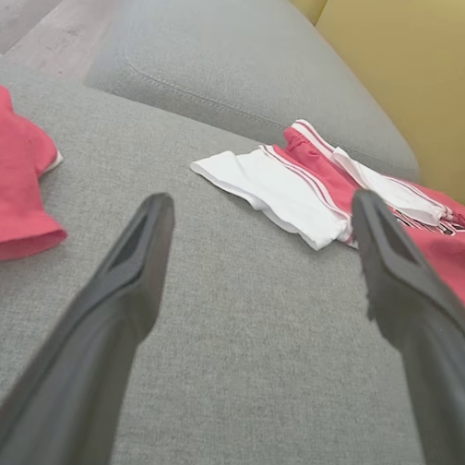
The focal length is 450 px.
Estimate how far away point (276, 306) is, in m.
0.273
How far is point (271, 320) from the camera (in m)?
0.263
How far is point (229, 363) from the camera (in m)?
0.229
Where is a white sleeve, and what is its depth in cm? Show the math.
Location: (298, 217)
Opposite edges: (217, 154), (346, 236)
Apparent size = sqrt((346 - 217)^2 + (236 - 154)^2) = 153 px
True size: about 12.8 cm
Depth = focal length * true size / apparent size = 450 * 12.8 / 153 = 37.6 cm
